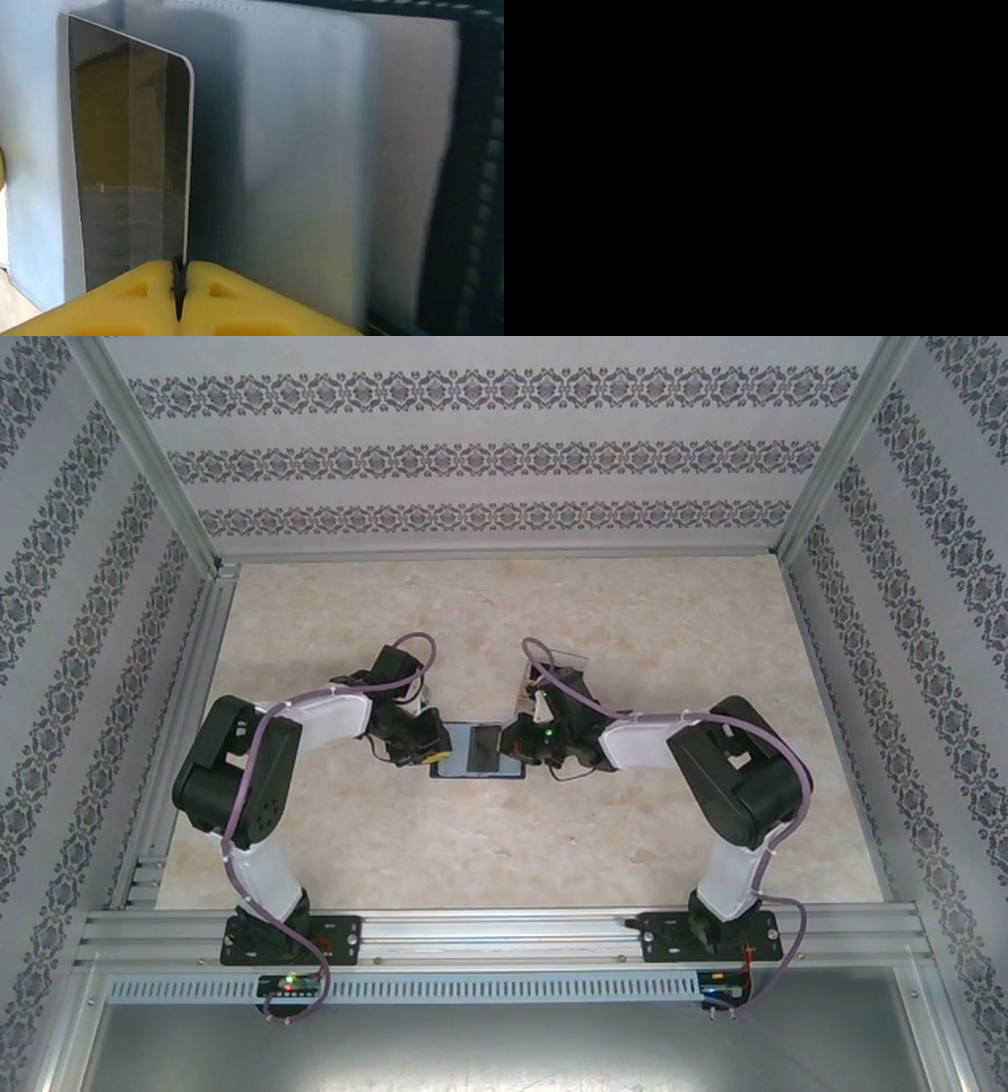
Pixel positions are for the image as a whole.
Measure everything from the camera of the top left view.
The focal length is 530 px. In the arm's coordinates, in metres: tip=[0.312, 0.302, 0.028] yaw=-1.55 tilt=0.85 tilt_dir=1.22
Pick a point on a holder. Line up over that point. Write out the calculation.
Holder: at (474, 129)
Spot straight below the gripper: (220, 272)
Offset right in the image: about 0.040 m
Offset up in the image: about 0.033 m
Image right, in the arm's axes = (cos(yaw), sin(yaw)) = (cos(-1.55), sin(-1.55)) = (0.021, -1.000)
Image up, in the arm's axes = (-sin(yaw), cos(yaw)) = (1.000, 0.021)
Move = offset right * image right + offset up * image up = 0.040 * (0.021, -1.000) + 0.033 * (1.000, 0.021) = (0.034, -0.039) m
Target = tip + move = (0.312, 0.302) + (0.034, -0.039) = (0.346, 0.263) m
Length of the move = sqrt(0.034^2 + (-0.039)^2) = 0.052 m
Already lined up (within 0.02 m)? 0.052 >= 0.02, so no
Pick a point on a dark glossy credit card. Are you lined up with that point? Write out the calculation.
Dark glossy credit card: at (127, 169)
Spot straight below the gripper: (220, 272)
Offset right in the image: about -0.021 m
Offset up in the image: about 0.016 m
Image right, in the arm's axes = (cos(yaw), sin(yaw)) = (cos(-1.55), sin(-1.55)) = (0.021, -1.000)
Image up, in the arm's axes = (-sin(yaw), cos(yaw)) = (1.000, 0.021)
Move = offset right * image right + offset up * image up = -0.021 * (0.021, -1.000) + 0.016 * (1.000, 0.021) = (0.016, 0.021) m
Target = tip + move = (0.312, 0.302) + (0.016, 0.021) = (0.328, 0.323) m
Length of the move = sqrt(0.016^2 + 0.021^2) = 0.026 m
Lined up (within 0.02 m)? 0.026 >= 0.02, so no
